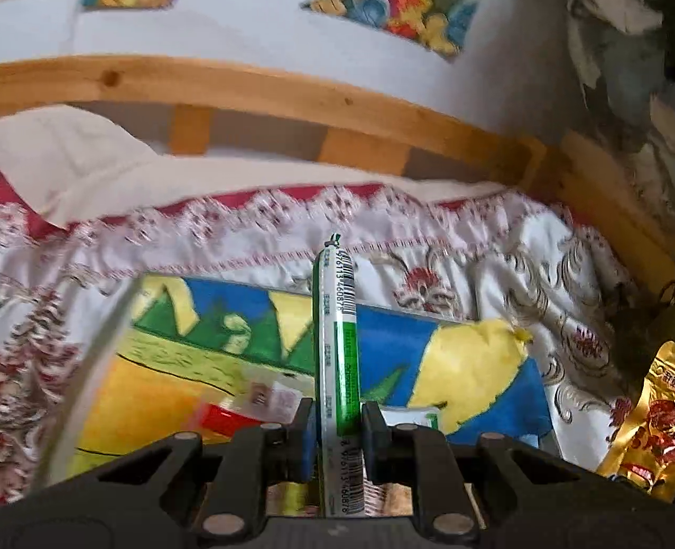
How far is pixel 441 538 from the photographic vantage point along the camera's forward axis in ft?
0.175

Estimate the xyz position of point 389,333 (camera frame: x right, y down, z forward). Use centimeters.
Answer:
(4.6, 5.1, 33.9)

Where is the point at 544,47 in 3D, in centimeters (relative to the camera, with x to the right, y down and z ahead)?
(33.3, -38.2, 49.9)

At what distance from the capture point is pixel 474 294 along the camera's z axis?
40.9 centimetres

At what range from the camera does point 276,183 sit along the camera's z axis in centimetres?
40.6

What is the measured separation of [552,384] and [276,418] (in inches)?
9.92

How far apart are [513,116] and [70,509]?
0.694 meters

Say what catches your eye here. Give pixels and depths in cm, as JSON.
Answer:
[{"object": "colourful snack box", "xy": [469, 372], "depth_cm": 33.0}, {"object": "green sausage stick", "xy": [336, 340], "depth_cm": 14.3}, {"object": "bedspread", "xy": [19, 276], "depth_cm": 28.4}]

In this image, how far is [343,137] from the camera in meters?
0.481

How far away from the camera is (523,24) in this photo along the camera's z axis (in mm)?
474

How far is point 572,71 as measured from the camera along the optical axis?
1.726 feet

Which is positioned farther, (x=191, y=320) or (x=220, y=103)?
(x=220, y=103)

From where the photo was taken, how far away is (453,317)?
381 millimetres

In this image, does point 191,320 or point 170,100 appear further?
point 170,100

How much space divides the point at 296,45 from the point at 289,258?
289 mm

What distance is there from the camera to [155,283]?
1.052 ft

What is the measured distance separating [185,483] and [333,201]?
0.367 metres

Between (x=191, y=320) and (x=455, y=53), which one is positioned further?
(x=455, y=53)
